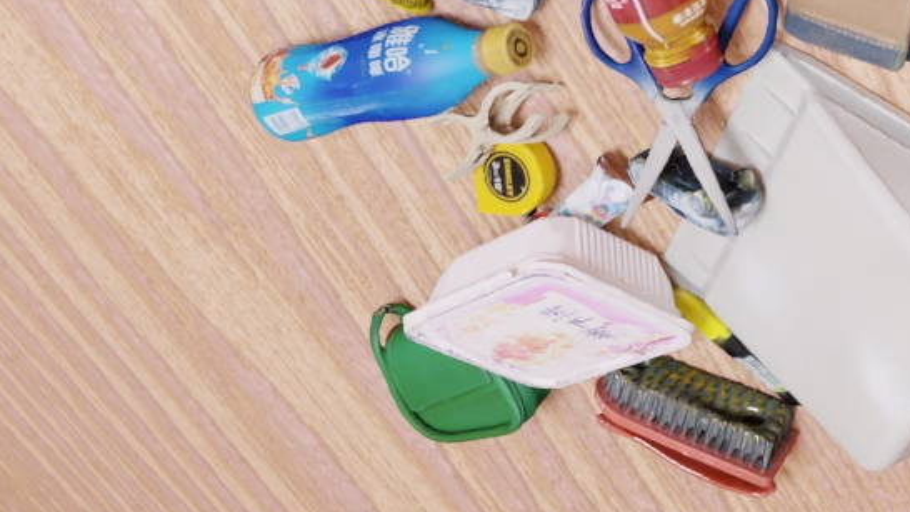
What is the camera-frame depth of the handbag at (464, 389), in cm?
115.6
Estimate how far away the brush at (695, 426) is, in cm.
107.9
